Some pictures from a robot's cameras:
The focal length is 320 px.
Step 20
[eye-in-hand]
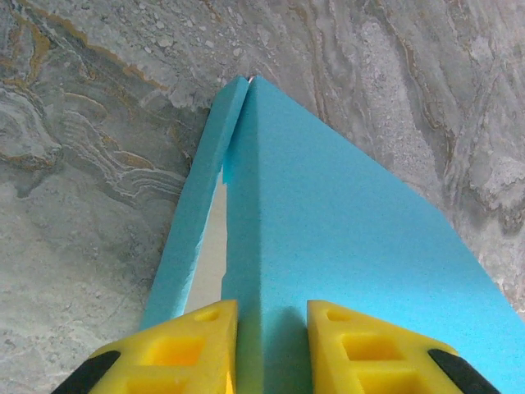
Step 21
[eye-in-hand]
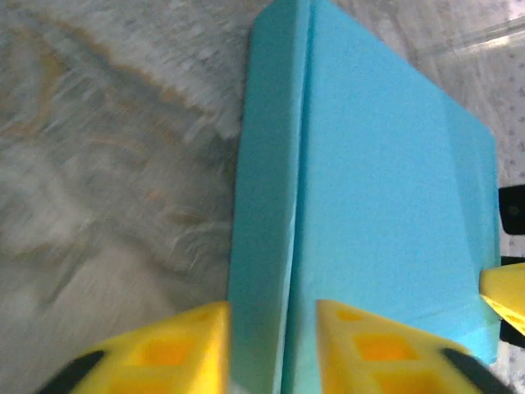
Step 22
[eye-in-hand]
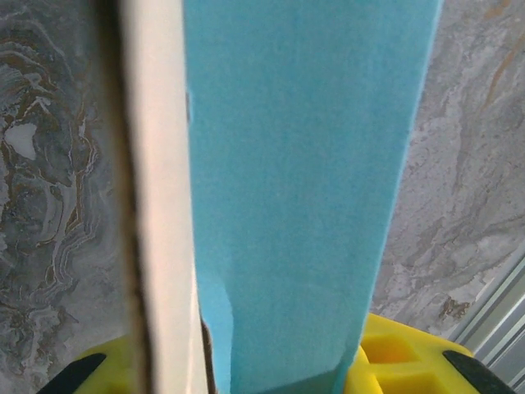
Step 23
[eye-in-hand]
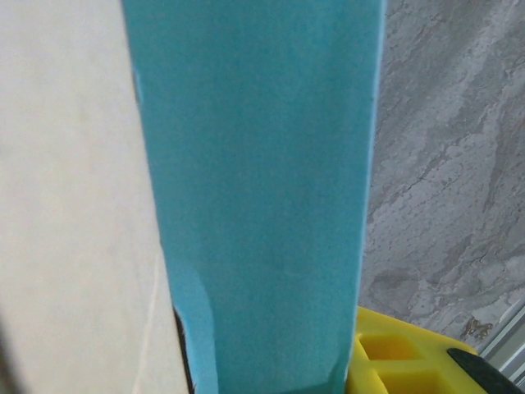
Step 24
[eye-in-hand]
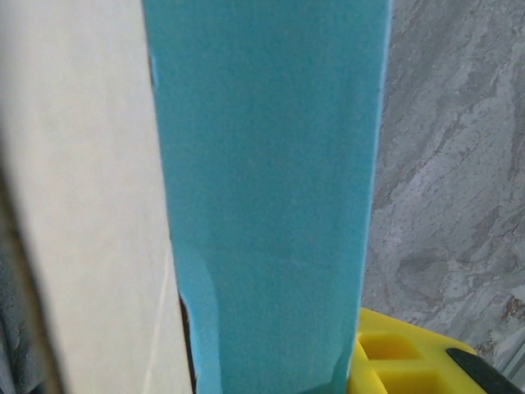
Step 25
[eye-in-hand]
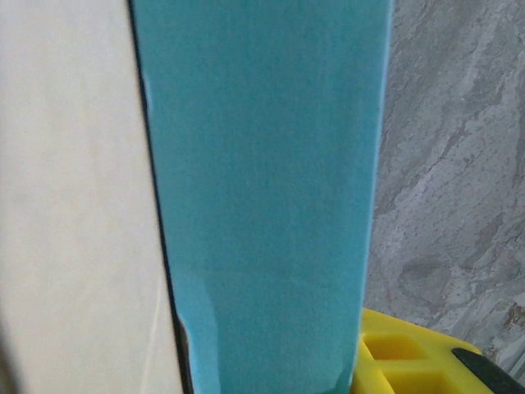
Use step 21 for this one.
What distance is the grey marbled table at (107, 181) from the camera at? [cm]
8.6 cm
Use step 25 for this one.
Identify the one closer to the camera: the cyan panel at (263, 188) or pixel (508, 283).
the cyan panel at (263, 188)
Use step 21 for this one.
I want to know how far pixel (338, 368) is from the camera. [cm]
6.3 cm
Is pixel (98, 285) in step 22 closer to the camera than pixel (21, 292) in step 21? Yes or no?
no
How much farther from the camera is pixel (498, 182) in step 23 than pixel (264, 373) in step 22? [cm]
10.7 cm
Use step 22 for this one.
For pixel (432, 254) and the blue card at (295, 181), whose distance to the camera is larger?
pixel (432, 254)
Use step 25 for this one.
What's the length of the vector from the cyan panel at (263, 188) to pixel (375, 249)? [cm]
15.0 cm
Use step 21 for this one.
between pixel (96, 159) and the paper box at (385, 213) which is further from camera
the paper box at (385, 213)
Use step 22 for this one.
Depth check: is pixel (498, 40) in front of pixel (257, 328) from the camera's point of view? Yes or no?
no
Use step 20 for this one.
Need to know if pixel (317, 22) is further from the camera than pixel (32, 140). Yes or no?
yes
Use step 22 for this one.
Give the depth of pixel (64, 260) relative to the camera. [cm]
21.2 cm
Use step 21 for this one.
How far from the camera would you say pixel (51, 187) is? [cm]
7.6 cm
